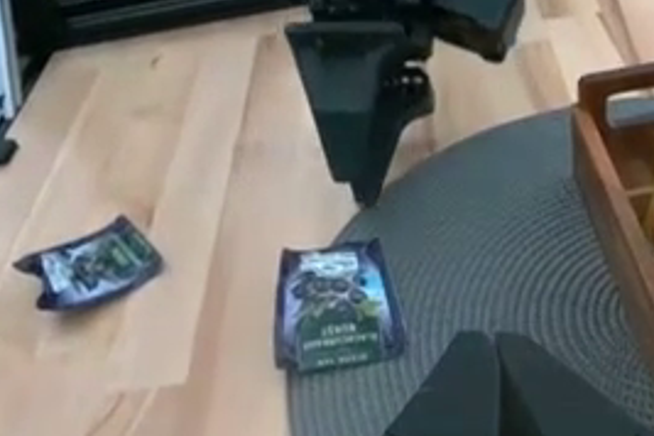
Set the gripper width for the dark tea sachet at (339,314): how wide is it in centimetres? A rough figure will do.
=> About 6 cm across.
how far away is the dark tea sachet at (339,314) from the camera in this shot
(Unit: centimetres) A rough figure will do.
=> Roughly 40 cm.
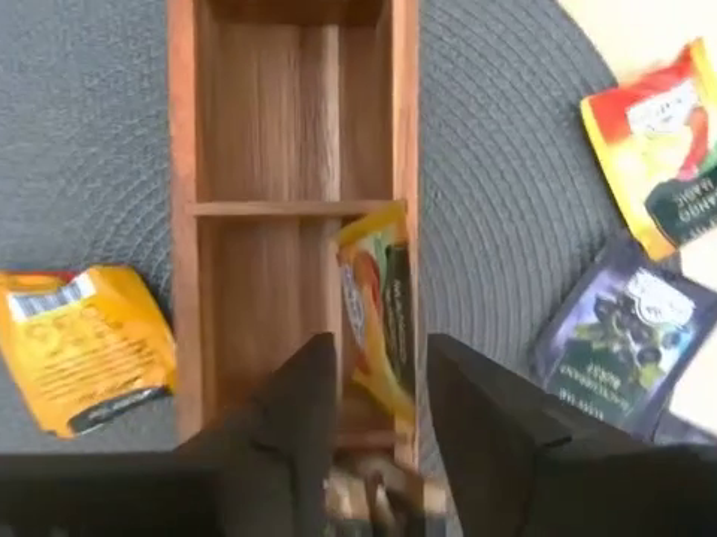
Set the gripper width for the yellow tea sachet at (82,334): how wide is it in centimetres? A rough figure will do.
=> About 6 cm across.
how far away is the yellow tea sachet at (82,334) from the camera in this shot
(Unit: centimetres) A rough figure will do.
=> Roughly 18 cm.
